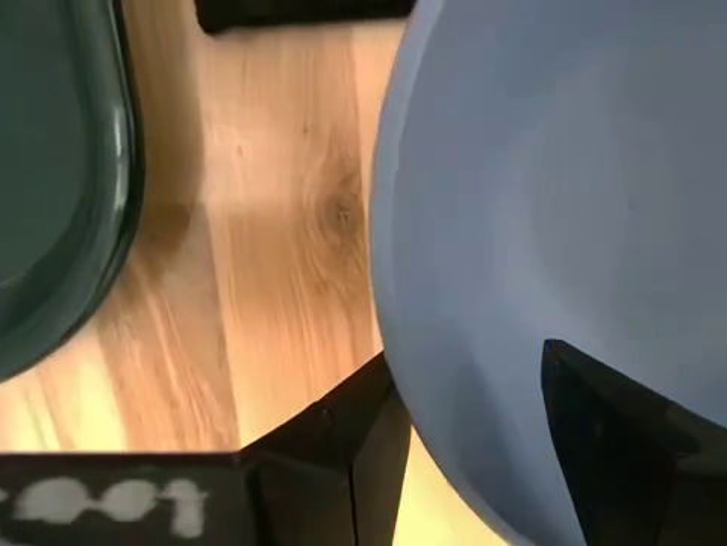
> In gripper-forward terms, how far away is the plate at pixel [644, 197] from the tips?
about 4.6 cm
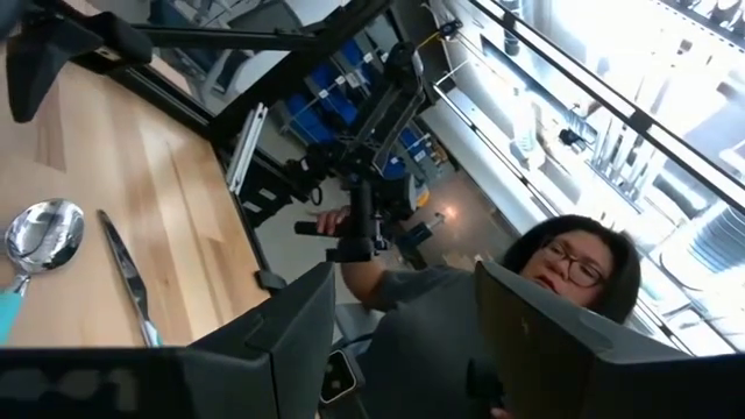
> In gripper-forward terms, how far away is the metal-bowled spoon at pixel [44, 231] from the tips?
about 12.2 cm
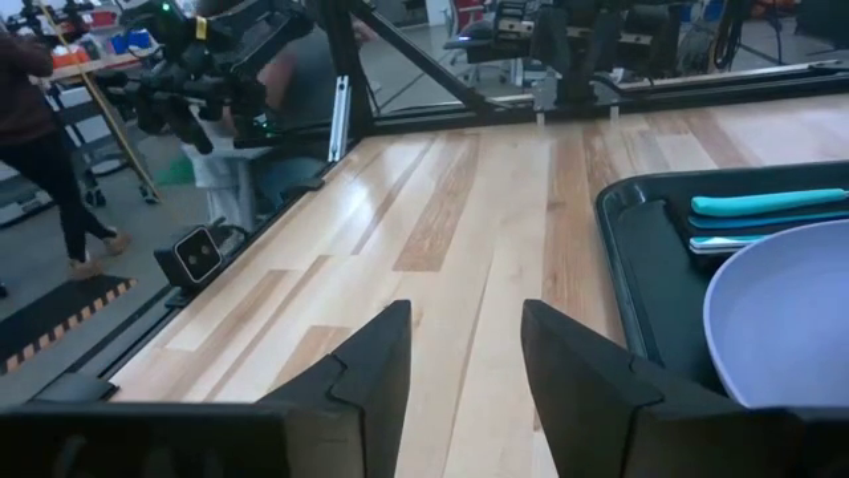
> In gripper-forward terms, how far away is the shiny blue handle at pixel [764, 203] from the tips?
about 25.7 cm
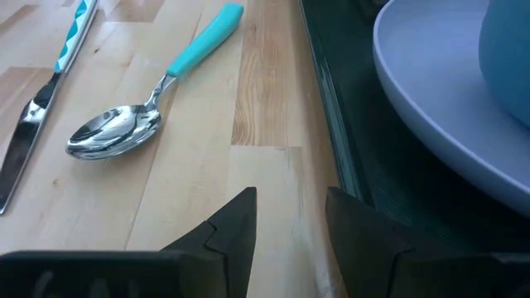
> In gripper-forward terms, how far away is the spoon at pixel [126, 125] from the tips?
about 5.1 cm
